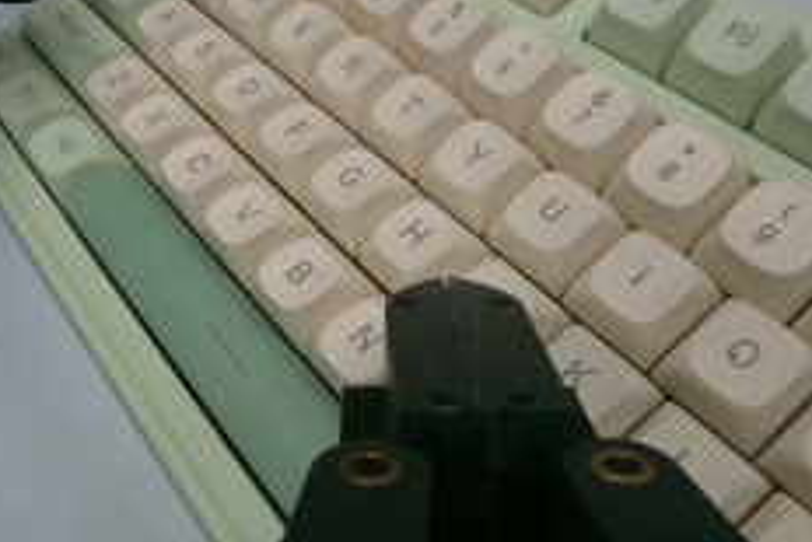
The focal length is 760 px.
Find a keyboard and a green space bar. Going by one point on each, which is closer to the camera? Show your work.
Keyboard: at (372, 85), depth ≈ 15.5 cm
Green space bar: at (271, 403), depth ≈ 12.4 cm
Compare the depths: 12.4 < 15.5
Answer: green space bar
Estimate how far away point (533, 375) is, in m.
0.080
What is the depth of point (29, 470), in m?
0.159
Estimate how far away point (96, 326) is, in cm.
14.9
